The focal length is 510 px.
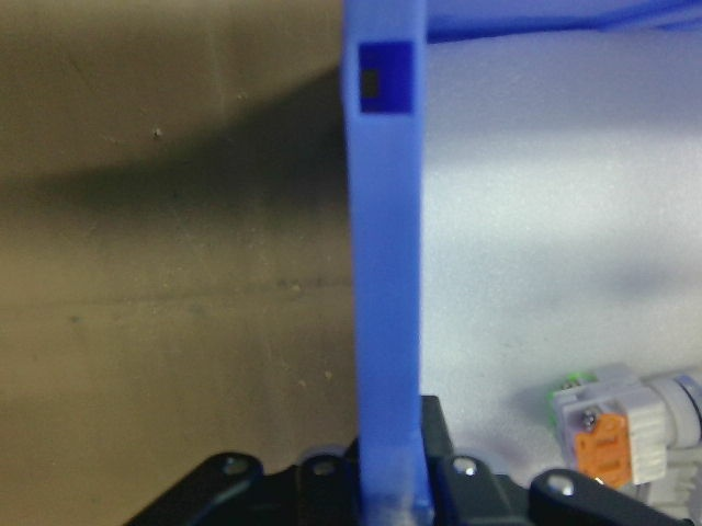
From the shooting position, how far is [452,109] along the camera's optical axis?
0.733ft

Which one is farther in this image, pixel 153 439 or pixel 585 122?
pixel 153 439

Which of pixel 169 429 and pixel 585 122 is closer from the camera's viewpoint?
pixel 585 122

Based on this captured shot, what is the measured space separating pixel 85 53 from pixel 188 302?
0.12 meters

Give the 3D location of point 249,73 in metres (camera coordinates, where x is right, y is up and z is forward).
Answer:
(-0.045, 0.081, 0.217)

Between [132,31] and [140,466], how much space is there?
0.22 m

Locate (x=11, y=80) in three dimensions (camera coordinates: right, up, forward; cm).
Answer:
(-14.4, 7.7, 21.1)

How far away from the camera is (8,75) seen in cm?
21.0

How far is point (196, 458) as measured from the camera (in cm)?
28.0

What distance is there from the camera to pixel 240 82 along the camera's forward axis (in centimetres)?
21.8

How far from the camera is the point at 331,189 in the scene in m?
0.23

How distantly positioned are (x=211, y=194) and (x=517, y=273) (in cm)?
15.2

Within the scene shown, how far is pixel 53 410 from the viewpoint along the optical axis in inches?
10.38

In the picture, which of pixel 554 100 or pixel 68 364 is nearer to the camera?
pixel 554 100

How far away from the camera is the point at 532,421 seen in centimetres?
27.0

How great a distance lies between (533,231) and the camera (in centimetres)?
24.5

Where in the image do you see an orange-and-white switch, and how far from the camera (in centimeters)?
(615, 429), 21.2 centimeters

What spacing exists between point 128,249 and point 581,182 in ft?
0.70
